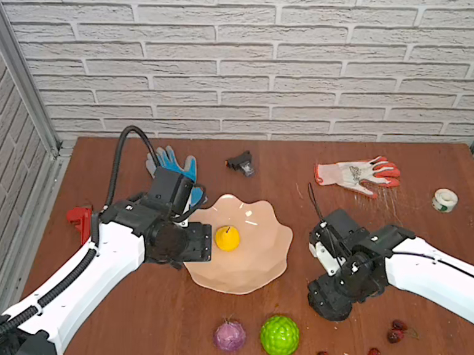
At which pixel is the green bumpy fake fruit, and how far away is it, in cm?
(280, 335), 83.2 cm
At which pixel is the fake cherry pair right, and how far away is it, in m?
(398, 328), 0.896 m
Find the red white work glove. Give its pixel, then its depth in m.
(353, 175), 1.179 m
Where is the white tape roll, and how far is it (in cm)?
(444, 199), 111.0 cm
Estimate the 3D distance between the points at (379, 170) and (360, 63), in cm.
28.2
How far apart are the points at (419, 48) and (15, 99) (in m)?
0.982
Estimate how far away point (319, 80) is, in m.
1.138
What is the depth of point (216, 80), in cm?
112.6
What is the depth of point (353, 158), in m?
1.233
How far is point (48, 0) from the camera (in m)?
0.959
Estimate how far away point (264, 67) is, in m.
1.098
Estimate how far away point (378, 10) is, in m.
0.985
